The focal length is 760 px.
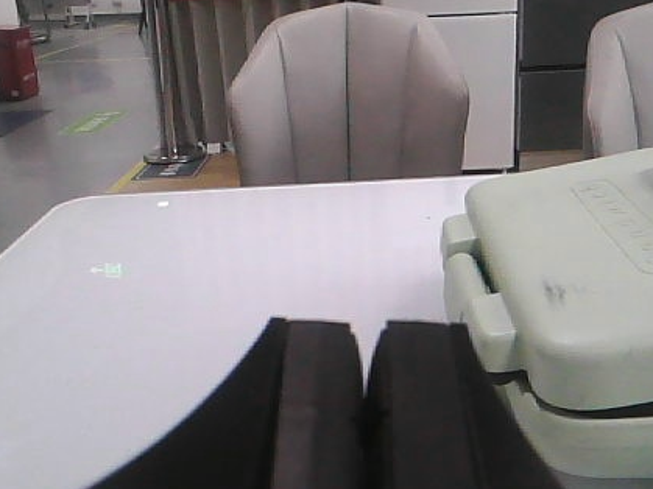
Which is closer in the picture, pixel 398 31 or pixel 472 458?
pixel 472 458

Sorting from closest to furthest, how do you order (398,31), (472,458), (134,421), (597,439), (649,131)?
(472,458)
(597,439)
(134,421)
(649,131)
(398,31)

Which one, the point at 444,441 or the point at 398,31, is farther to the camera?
the point at 398,31

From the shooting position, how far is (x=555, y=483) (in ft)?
0.26

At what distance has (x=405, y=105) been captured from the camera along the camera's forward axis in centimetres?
158.7

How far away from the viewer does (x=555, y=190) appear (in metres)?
0.52

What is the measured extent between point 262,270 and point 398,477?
24.77 inches

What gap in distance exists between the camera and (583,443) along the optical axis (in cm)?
35.9

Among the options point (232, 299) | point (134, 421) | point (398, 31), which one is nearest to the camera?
point (134, 421)

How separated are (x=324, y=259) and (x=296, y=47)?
0.98 metres

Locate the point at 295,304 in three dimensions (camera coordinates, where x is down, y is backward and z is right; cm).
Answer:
(4.9, -63.4, -2.5)

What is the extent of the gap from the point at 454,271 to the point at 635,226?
113mm

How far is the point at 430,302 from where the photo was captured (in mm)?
615

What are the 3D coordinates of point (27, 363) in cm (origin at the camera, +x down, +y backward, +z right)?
(8.5, -57.3, -21.5)

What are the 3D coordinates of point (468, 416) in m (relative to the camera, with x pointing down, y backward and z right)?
(0.020, -0.090, 0.017)

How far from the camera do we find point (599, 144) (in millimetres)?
1261

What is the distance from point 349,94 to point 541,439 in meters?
1.33

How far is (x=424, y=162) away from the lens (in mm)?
1575

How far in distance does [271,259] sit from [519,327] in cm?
37.4

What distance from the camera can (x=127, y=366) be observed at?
0.56 metres

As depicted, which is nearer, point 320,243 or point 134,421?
point 134,421

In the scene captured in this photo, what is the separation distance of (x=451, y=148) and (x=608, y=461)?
1195mm

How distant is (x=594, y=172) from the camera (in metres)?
0.54
